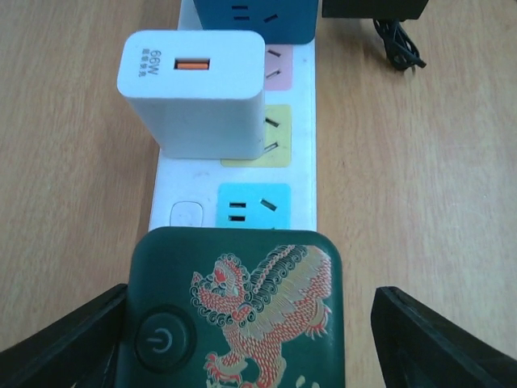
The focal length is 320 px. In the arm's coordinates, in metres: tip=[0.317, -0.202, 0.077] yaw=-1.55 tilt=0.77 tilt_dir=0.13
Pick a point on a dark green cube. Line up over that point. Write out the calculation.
Dark green cube: pixel (233, 311)
Going straight down, the gripper lands at: (258, 303)
Gap right in the image ≈ -0.003 m
Gap up in the image ≈ -0.001 m
Image right, in the arm's axes = (cos(yaw), sin(yaw)) = (cos(-1.55), sin(-1.55)) = (0.021, -1.000)
Image up, in the arm's axes = (-sin(yaw), cos(yaw)) = (1.000, 0.021)
Move = gap right * image right + gap up * image up = -0.003 * (0.021, -1.000) + (-0.001) * (1.000, 0.021) = (-0.001, 0.003) m
Target = tip + move = (0.317, -0.202) + (-0.001, 0.003) = (0.316, -0.199) m
Length of the move = sqrt((-0.001)^2 + 0.003^2) = 0.003 m
Lined up before moving (within 0.02 m)? 0.003 < 0.02, so yes
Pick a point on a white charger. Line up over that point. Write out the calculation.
White charger: pixel (194, 89)
Going straight down, the gripper lands at: (258, 303)
Gap right in the image ≈ -0.021 m
Gap up in the image ≈ 0.067 m
Image right, in the arm's axes = (cos(yaw), sin(yaw)) = (cos(-1.55), sin(-1.55)) = (0.021, -1.000)
Image up, in the arm's axes = (-sin(yaw), cos(yaw)) = (1.000, 0.021)
Move = gap right * image right + gap up * image up = -0.021 * (0.021, -1.000) + 0.067 * (1.000, 0.021) = (0.067, 0.022) m
Target = tip + move = (0.317, -0.202) + (0.067, 0.022) = (0.384, -0.180) m
Length of the move = sqrt(0.067^2 + 0.022^2) = 0.071 m
Lined up before moving (within 0.02 m)? 0.071 >= 0.02, so no
